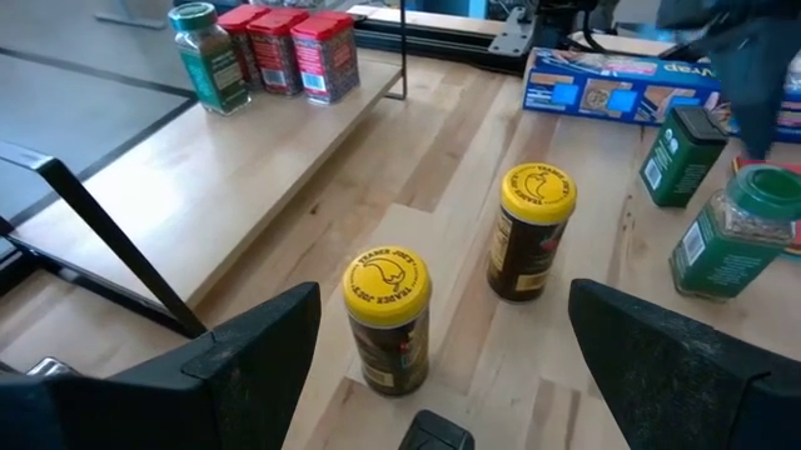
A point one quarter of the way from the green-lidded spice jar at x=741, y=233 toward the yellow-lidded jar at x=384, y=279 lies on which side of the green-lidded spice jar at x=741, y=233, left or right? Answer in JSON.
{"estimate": "left"}

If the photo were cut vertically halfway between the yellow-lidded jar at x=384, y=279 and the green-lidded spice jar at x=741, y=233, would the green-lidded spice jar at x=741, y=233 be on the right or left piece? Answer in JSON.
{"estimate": "right"}

